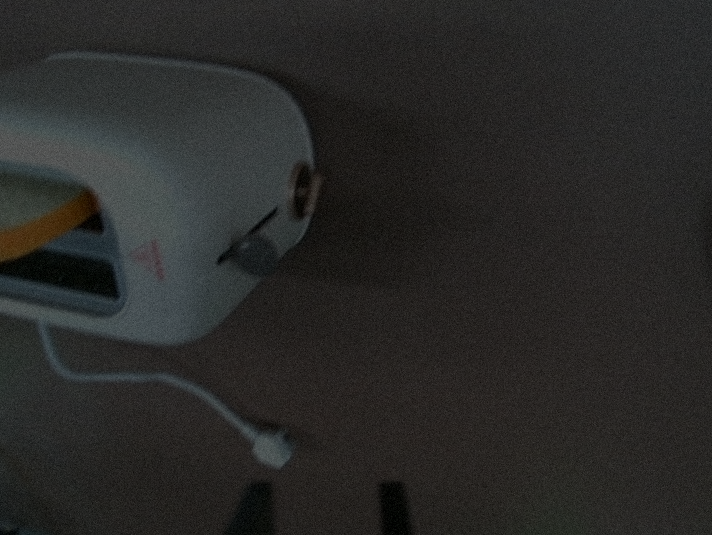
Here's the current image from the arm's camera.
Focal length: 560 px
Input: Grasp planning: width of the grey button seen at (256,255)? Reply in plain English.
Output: The estimated width of the grey button seen at (256,255) is 0.024 m.
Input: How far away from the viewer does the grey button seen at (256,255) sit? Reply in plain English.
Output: The camera sees the grey button seen at (256,255) at a depth of 0.288 m.
